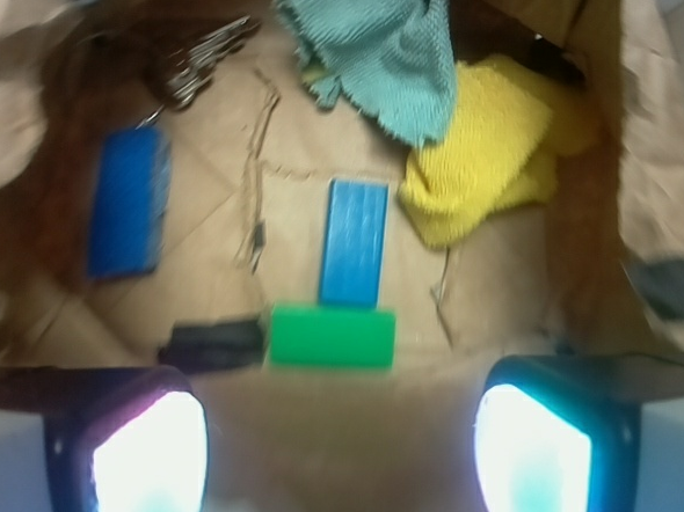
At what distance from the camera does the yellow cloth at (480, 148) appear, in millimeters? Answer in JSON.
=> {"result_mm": 171}
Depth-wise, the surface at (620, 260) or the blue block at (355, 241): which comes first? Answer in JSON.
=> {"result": "surface at (620, 260)"}
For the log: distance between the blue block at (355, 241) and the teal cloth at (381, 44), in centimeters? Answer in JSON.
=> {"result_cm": 9.3}
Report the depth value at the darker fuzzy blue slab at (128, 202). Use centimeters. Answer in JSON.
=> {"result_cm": 17.6}
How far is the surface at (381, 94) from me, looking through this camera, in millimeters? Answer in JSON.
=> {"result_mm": 185}
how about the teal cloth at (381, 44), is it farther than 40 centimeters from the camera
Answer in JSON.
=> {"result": false}
